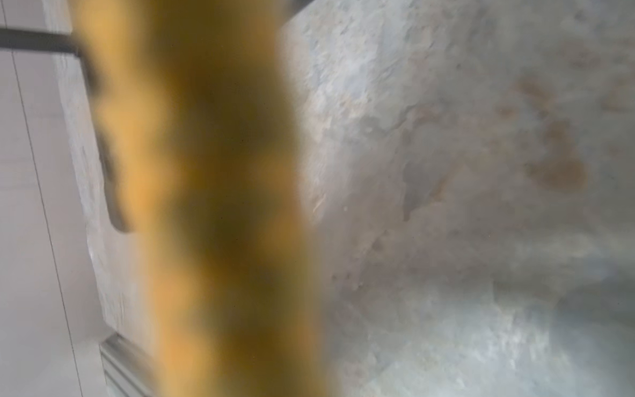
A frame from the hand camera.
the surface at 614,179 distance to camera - 10 centimeters
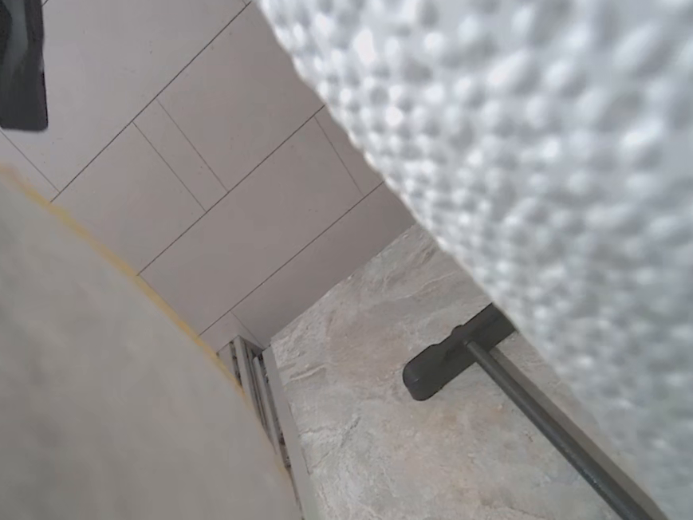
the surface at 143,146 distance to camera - 68 centimeters
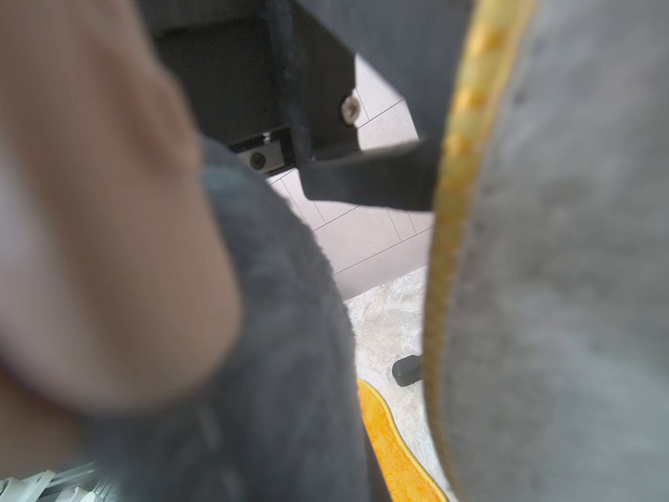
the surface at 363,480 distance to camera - 6 centimeters
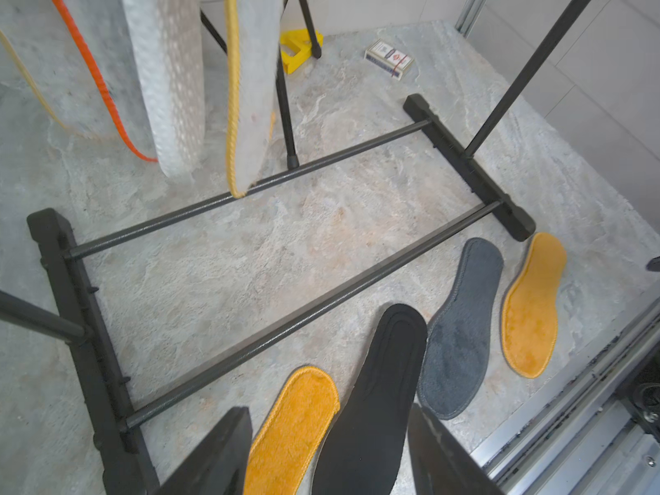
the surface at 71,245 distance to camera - 31 centimeters
